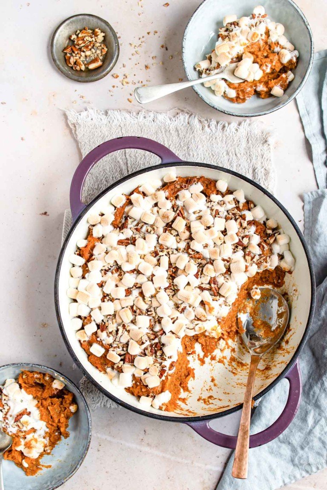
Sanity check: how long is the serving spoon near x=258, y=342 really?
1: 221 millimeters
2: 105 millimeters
1
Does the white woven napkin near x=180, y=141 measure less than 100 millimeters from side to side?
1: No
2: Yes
1
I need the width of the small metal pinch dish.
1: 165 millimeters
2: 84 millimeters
2
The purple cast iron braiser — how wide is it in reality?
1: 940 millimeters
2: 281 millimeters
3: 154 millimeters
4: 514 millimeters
2
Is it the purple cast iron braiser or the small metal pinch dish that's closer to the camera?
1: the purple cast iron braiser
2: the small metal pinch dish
1
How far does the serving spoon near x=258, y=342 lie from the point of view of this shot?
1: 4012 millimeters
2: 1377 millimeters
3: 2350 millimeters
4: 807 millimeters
4
